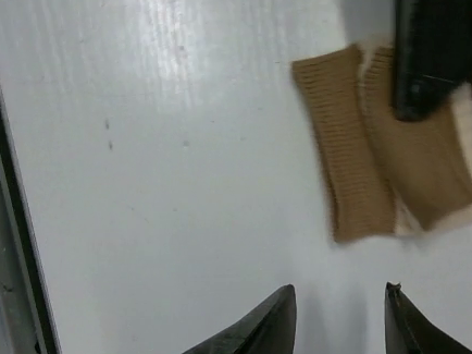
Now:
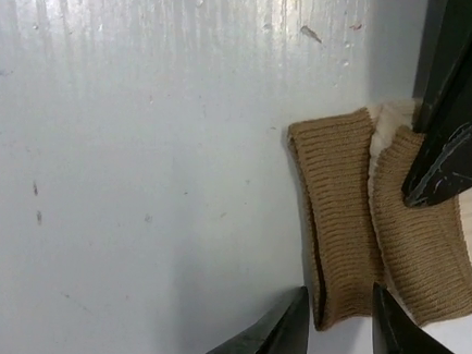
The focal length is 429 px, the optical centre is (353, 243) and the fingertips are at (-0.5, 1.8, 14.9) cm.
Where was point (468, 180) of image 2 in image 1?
[446, 82]
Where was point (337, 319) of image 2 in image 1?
[353, 235]
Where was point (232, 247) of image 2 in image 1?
[254, 166]
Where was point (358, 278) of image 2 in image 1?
[369, 196]
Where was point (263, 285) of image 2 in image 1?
[284, 200]
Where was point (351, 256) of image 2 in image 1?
[360, 175]
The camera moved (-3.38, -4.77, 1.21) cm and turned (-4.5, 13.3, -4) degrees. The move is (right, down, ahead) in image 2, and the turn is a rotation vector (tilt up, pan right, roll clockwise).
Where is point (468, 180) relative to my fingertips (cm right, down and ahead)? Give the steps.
Same point in image 1: (446, 82)
Lens distortion: small
Without the rotation = (446, 82) rotated by (4.5, -13.3, 4) degrees = (359, 51)
Parallax in y = 51 - 180 = -129 px
Pixels from centre = 51 - 243 = -192 px
Depth = (focal length × move down - pixels from centre × move ahead) / parallax = (429 × (-4.77) - (-192) × 1.21) / (-129) = (-2046.33 - (-232.32)) / (-129) = -1814.01 / (-129) = 14.1 cm
Right of the camera = (x - centre x) × depth / focal length = (468 - 353) × 14.1 / 429 = 3.8 cm
Down from the camera = (y - centre y) × depth / focal length = (180 - 243) × 14.1 / 429 = -2.1 cm
From the fingertips = (right, down, depth) - fingertips = (3.8, -2.1, 14.1) - (-0.5, 1.8, 14.9) = (4.3, -3.9, -0.8) cm
Is that point where the fingertips would close? no
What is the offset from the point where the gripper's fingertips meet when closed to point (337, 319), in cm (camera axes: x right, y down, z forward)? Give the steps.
Same point in image 1: (353, 235)
Lens distortion: small
Without the rotation = (353, 235) rotated by (4.5, -13.3, 4) degrees = (253, 197)
Parallax in y = 197 - 319 = -122 px
Pixels from centre = 197 - 243 = -46 px
Depth = (focal length × move down - pixels from centre × move ahead) / parallax = (429 × (-4.77) - (-46) × 1.21) / (-122) = (-2046.33 - (-55.66)) / (-122) = -1990.67 / (-122) = 16.3 cm
Right of the camera = (x - centre x) × depth / focal length = (337 - 353) × 16.3 / 429 = -0.6 cm
Down from the camera = (y - centre y) × depth / focal length = (319 - 243) × 16.3 / 429 = 2.9 cm
From the fingertips = (right, down, depth) - fingertips = (-0.6, 2.9, 16.3) - (-0.5, 1.8, 14.9) = (-0.1, 1.1, 1.4) cm
Is that point where the fingertips would close? maybe
